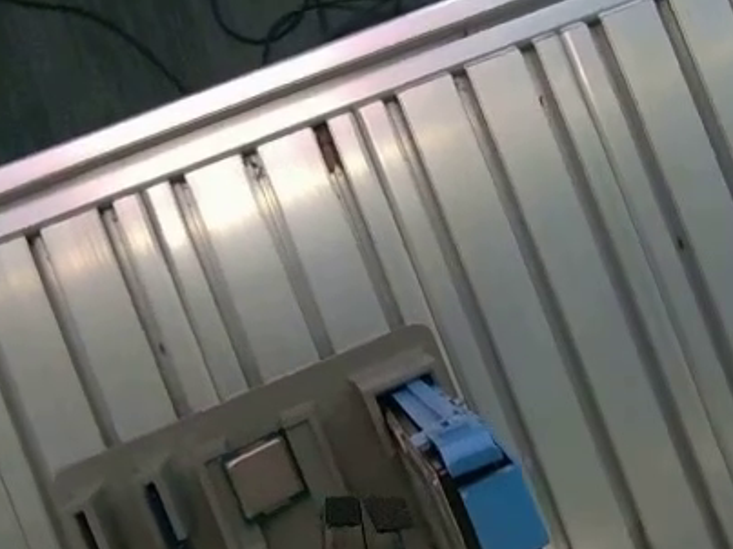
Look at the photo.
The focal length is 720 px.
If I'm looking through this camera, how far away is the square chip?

0.357 meters

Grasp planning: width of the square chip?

0.032 meters

